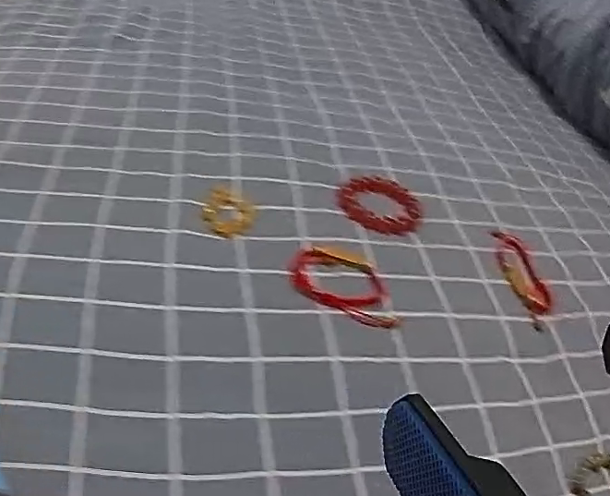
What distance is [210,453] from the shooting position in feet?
0.92

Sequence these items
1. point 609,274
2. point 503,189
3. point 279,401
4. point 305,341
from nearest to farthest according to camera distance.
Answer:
point 279,401 < point 305,341 < point 609,274 < point 503,189

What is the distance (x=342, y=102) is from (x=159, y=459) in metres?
0.47

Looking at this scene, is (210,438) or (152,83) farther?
(152,83)

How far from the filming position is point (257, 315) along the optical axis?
0.35 m

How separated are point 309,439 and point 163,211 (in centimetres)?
20.1

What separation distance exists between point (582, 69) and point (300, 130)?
0.47m

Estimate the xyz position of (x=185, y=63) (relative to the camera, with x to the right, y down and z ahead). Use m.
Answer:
(-0.132, -0.215, 0.624)

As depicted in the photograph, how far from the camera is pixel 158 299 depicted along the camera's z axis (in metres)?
0.34

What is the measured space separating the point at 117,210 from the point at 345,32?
0.55 metres

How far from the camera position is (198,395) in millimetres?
303

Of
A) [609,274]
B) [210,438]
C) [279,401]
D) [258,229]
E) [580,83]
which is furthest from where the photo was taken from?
[580,83]

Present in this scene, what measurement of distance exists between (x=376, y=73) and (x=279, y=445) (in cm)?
55.8

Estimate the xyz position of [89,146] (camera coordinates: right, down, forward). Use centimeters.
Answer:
(-18.2, -8.8, 45.4)

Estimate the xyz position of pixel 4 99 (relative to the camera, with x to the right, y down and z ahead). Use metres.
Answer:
(-0.287, -0.149, 0.484)

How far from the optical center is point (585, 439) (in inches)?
13.88

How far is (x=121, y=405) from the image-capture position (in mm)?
284

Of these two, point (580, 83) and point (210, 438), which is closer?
point (210, 438)

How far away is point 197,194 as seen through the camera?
43.7 cm

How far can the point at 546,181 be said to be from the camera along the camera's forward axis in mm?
605

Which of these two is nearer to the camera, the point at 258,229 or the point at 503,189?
the point at 258,229

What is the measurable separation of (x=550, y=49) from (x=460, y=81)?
0.18 m

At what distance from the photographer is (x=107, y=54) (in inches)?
23.72
